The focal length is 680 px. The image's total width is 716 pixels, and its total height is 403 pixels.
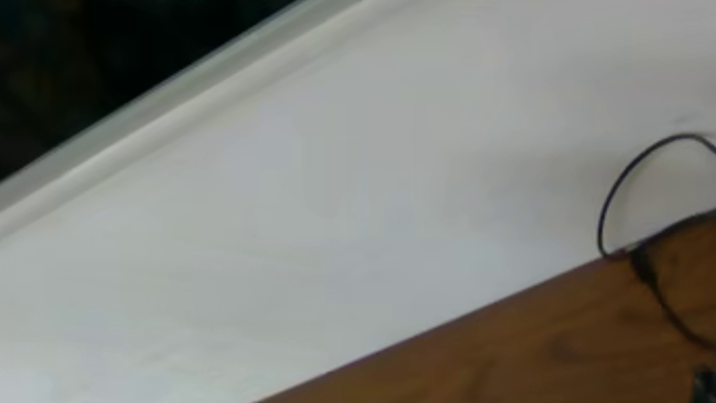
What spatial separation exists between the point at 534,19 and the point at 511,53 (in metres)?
0.031

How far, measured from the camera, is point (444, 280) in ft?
2.310

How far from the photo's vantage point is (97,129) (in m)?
0.580

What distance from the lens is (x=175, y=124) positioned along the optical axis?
21.55 inches

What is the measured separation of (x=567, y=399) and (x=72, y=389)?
0.527m

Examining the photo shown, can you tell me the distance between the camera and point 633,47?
0.551 meters

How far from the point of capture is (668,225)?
69.1cm

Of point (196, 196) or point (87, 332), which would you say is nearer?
point (196, 196)

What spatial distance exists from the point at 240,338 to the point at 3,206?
0.899ft

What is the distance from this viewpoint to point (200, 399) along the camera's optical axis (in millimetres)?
788

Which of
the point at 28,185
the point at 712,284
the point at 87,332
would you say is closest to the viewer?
the point at 28,185

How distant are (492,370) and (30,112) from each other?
1753mm

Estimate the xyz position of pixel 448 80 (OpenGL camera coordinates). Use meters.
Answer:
(0.071, 0.096, -0.549)

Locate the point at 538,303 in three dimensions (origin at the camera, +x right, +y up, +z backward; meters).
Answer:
(0.184, -0.105, -0.711)

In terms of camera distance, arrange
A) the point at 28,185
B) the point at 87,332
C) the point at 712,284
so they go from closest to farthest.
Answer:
the point at 28,185 → the point at 712,284 → the point at 87,332

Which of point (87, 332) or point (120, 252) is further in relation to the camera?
point (87, 332)

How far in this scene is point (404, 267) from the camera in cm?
68.2

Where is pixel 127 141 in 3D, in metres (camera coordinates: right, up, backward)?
(-0.192, 0.050, -0.554)

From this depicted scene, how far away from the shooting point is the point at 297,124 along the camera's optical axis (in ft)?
1.828

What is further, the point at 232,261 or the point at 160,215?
the point at 232,261

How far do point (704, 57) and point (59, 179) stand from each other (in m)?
0.544

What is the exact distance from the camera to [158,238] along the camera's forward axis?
24.27 inches

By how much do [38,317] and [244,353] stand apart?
21.7 centimetres
